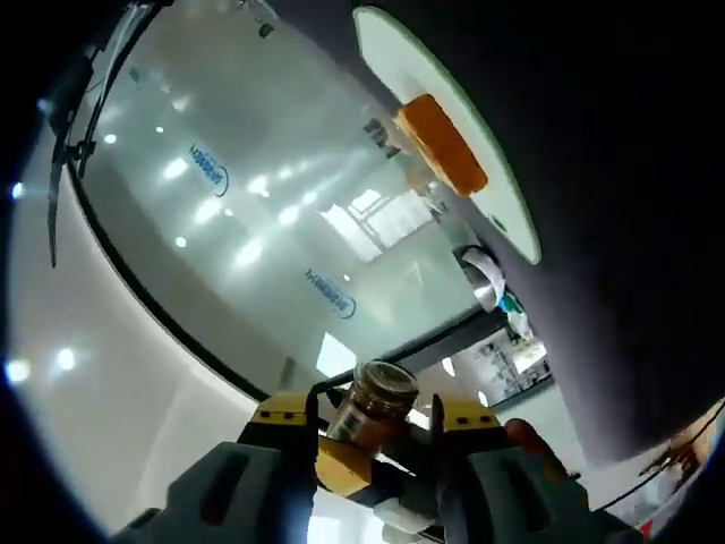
Let me know the depth of the surface at (356, 362). Answer in a sentence. Answer: Measured from the camera, the surface at (356, 362) is 106.4 cm away.
Can you measure the surface at (279, 368) to the surface at (463, 219)? Answer in a sentence. Answer: The distance separating the surface at (279, 368) and the surface at (463, 219) is roughly 111.6 cm.
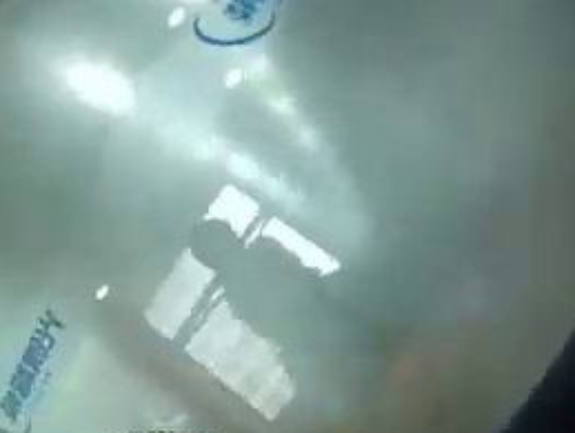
Let me know the depth of the surface at (476, 207). Answer in a sentence. Answer: Measured from the camera, the surface at (476, 207) is 50.7 cm away.
Can you measure the surface at (476, 207) to the surface at (376, 58)? Answer in a sentence. Answer: The distance separating the surface at (476, 207) and the surface at (376, 58) is roughly 20.4 cm.
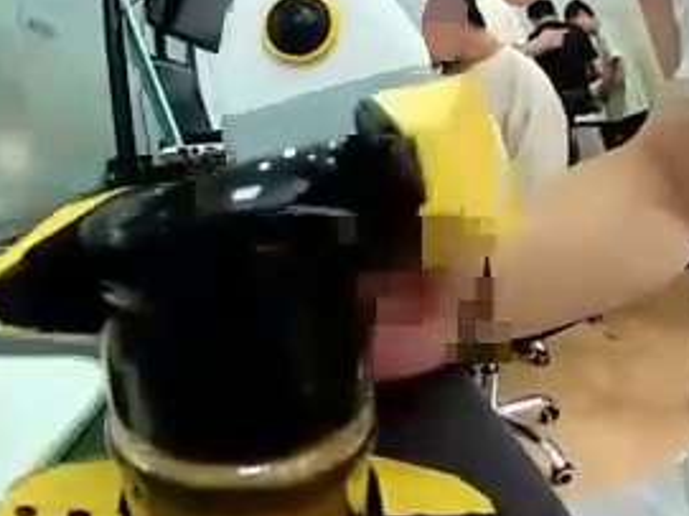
Let me know the depth of the surface at (339, 34). Answer in a sentence. Answer: Measured from the camera, the surface at (339, 34) is 18.1 cm away.
Can you measure the surface at (8, 13) to the surface at (339, 34)? Answer in a sentence. Answer: The distance separating the surface at (8, 13) and the surface at (339, 34) is roughly 137.6 cm.
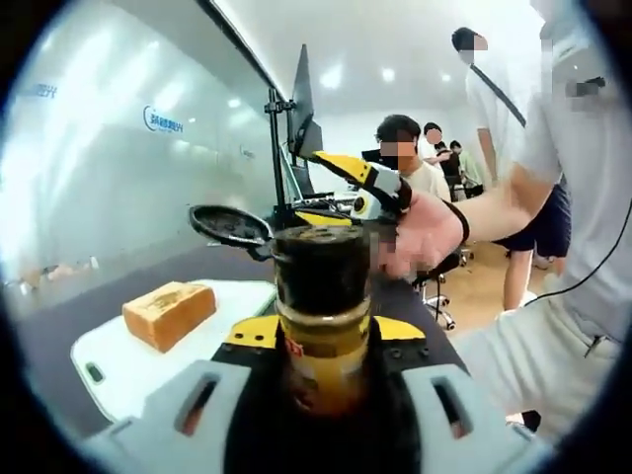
Let me know the depth of the surface at (207, 252). Answer in a sentence. Answer: Measured from the camera, the surface at (207, 252) is 65.0 cm away.
Can you measure the surface at (324, 218) to the surface at (207, 252)? Answer in a sentence. Answer: The distance separating the surface at (324, 218) and the surface at (207, 252) is roughly 61.0 cm.
